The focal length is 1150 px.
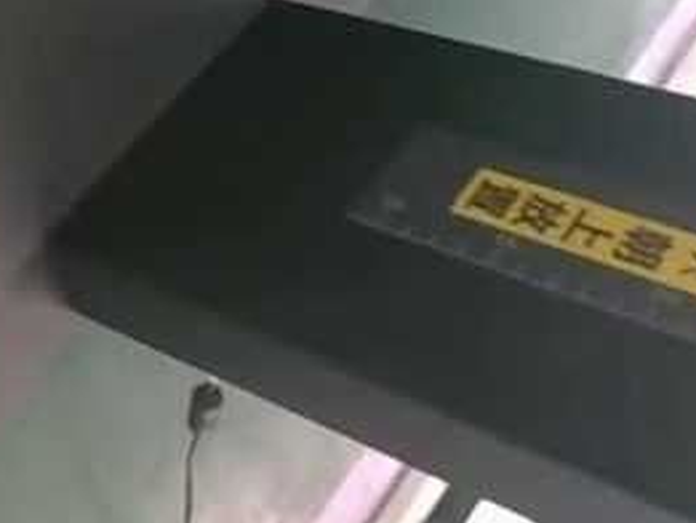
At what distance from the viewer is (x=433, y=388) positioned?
336mm

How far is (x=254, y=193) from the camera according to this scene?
1.292ft

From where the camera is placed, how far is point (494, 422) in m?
0.326

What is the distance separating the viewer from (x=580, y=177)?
1.240 ft
